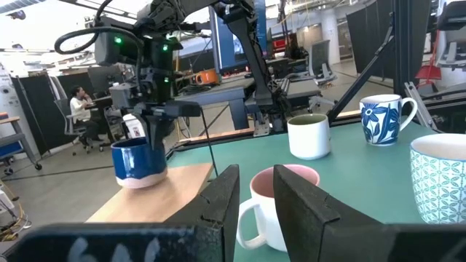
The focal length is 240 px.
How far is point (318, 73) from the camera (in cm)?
379.2
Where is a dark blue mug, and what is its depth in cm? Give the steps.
Pixel: (139, 160)
Edges: (113, 167), (165, 157)
Span in the image = √((165 − 113)² + (167 − 157)²) = 53 px
Physical span ≈ 10.6 cm
Distance from the camera = focal length × physical span ÷ span in the image = 240 × 10.6 ÷ 53 = 48.0 cm
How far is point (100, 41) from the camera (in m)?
0.37
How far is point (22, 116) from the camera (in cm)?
440.1
